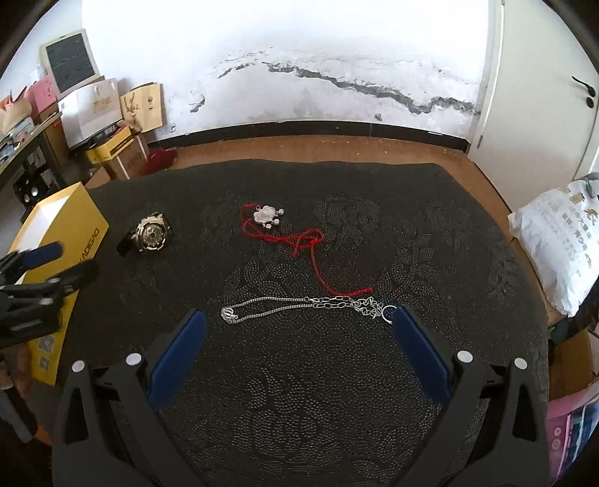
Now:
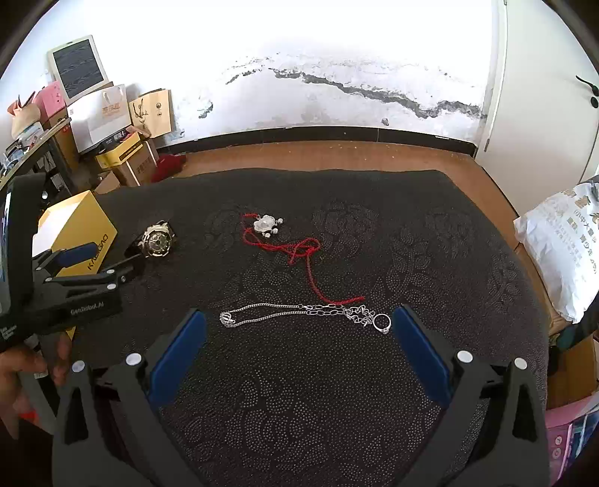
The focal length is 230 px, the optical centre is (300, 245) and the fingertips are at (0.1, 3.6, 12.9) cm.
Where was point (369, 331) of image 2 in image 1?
[378, 323]
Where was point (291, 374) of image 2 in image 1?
[300, 371]
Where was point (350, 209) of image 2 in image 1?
[351, 201]
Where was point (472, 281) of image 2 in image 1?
[474, 273]
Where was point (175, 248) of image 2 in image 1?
[170, 242]
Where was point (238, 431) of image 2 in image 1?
[246, 433]
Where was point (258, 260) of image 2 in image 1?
[259, 252]
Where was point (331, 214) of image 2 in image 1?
[333, 205]
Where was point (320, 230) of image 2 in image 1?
[322, 221]
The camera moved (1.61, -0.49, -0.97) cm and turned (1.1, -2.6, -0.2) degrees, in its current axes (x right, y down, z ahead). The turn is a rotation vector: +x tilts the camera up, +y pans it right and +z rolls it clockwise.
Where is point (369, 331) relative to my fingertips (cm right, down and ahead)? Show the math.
In image 1: (378, 323)
Lens distortion: small
Corrected for the turn = (378, 323) rotated by (-1.1, 2.6, 0.2) degrees = (390, 330)
Shift in x = 390 - 369 = 21 px
Pixels from centre = 390 - 300 = 90 px
Depth = (focal length * move right - pixels from centre * move ahead) / shift = (230 * 1.61 - 90 * (-0.97)) / 21 = (370.3 - (-87.3)) / 21 = 457.6 / 21 = 21.8 cm
Right of the camera ~ 7.0 cm
Down from the camera ~ 8.8 cm
From the fingertips = (right, down, depth) - fingertips = (7.0, 8.8, 21.8) - (0.1, 3.6, 12.9) = (6.9, 5.2, 8.9) cm
Between the fingers? no
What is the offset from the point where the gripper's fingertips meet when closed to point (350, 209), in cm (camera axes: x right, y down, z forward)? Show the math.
In image 1: (351, 201)
Lens distortion: too large to triangulate
Depth by eye ~ 32.5 cm
Right of the camera = (x - centre x) * depth / focal length = (350 - 300) * 32.5 / 230 = 7.1 cm
Down from the camera = (y - centre y) * depth / focal length = (209 - 245) * 32.5 / 230 = -5.1 cm
From the fingertips = (right, down, depth) - fingertips = (7.1, -5.1, 32.5) - (0.1, 3.6, 12.9) = (7.0, -8.7, 19.6) cm
Between the fingers? no
